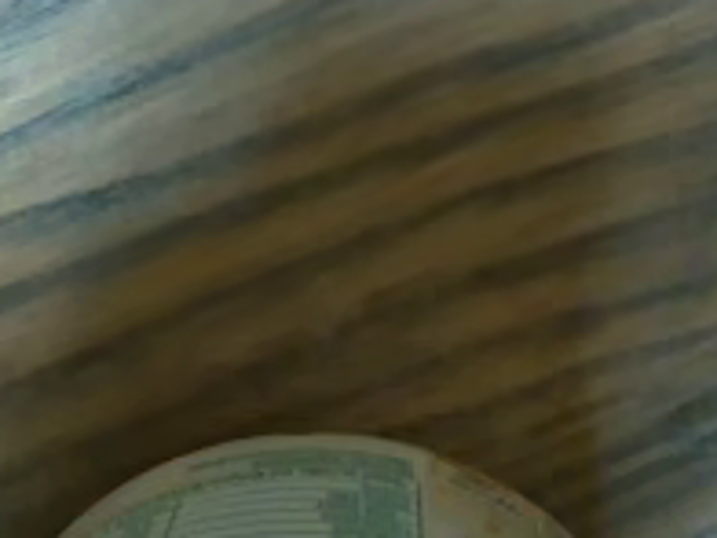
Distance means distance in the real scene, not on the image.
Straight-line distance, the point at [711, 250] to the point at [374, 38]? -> roughly 0.04 m
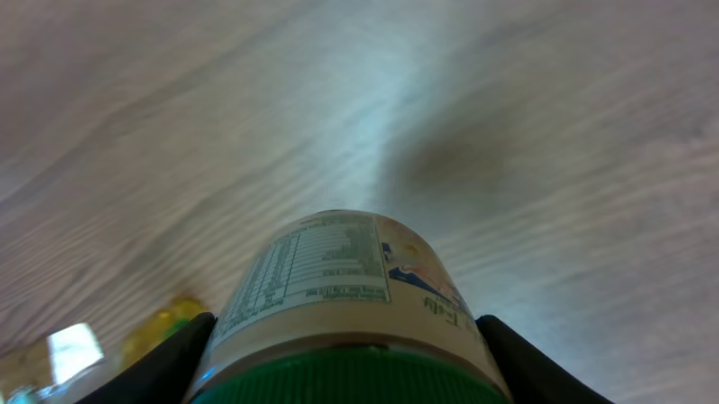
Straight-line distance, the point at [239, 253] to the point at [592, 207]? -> roughly 0.28 m
